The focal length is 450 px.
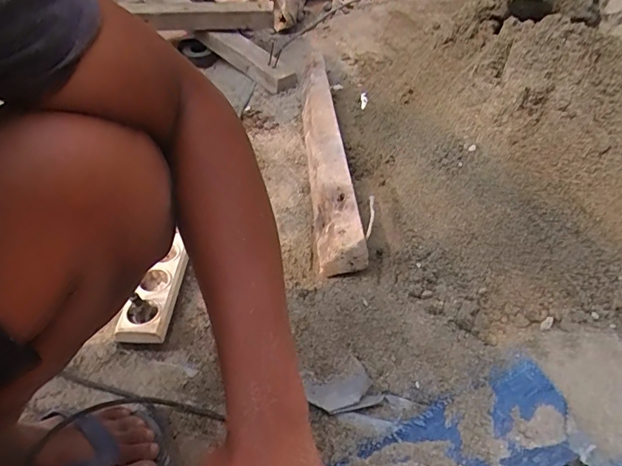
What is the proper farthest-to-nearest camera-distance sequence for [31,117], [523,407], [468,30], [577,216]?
[468,30]
[577,216]
[523,407]
[31,117]

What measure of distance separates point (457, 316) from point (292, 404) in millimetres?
351

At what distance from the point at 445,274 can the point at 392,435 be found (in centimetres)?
22.8

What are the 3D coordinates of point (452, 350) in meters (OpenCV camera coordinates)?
(0.174, 0.144, 0.558)

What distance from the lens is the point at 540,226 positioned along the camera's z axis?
586 mm

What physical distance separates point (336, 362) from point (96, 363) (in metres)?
0.303

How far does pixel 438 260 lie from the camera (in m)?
0.629

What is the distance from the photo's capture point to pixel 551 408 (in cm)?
47.7

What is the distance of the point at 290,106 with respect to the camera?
101.3 centimetres

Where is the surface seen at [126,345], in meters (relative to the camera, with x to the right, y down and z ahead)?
(-0.235, 0.143, 0.577)

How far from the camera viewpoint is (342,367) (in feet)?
1.789

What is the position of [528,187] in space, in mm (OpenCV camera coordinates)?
(284, -60, 591)

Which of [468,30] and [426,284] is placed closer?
[426,284]

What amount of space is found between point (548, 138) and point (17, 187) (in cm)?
58.8

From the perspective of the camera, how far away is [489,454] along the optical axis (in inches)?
18.21

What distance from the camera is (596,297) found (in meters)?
0.557

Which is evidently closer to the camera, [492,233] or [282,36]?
[492,233]

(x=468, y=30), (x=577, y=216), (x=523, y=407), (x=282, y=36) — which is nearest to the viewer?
(x=523, y=407)

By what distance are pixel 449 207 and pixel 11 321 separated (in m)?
0.534

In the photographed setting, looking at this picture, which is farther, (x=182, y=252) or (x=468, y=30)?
(x=468, y=30)

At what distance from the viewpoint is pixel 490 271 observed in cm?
59.9

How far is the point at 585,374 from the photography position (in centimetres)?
50.5

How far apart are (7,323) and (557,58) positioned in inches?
25.84
